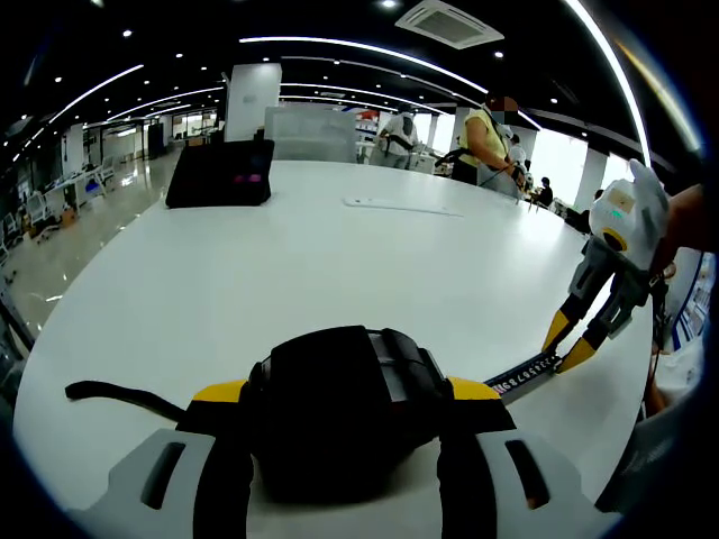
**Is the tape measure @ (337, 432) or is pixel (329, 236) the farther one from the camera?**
That would be pixel (329, 236).

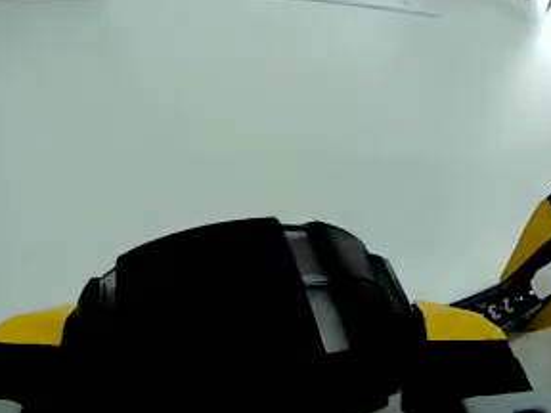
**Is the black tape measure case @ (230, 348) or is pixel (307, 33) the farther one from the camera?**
That would be pixel (307, 33).

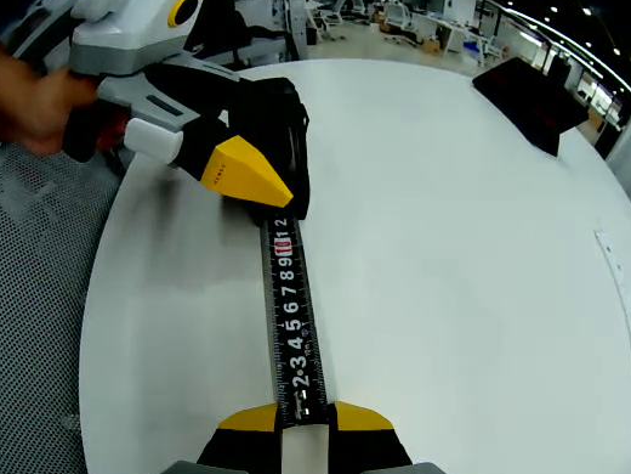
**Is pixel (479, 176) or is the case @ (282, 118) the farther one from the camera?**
That would be pixel (479, 176).

